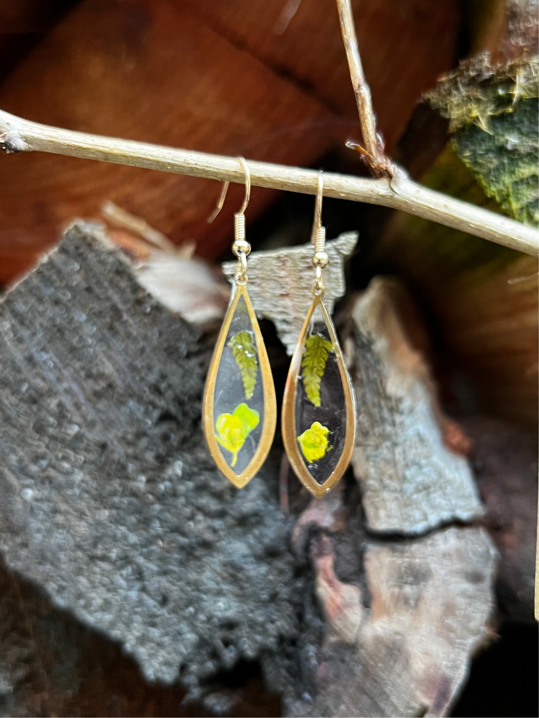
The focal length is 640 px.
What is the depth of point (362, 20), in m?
0.137
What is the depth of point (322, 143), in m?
0.158
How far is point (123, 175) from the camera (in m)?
0.154
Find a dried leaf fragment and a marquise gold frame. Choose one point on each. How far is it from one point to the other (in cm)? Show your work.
Dried leaf fragment: pixel (314, 365), depth ≈ 11.7 cm
Marquise gold frame: pixel (266, 397), depth ≈ 11.8 cm
Gap across the image ≈ 1.0 cm
Depth gap = 11.8 − 11.7 = 0.1 cm
Straight-line distance = √(gap across the image² + depth gap²) = √(1.0² + 0.1²) = 1.0 cm
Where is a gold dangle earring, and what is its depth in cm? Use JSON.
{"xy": [239, 375], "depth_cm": 11.7}
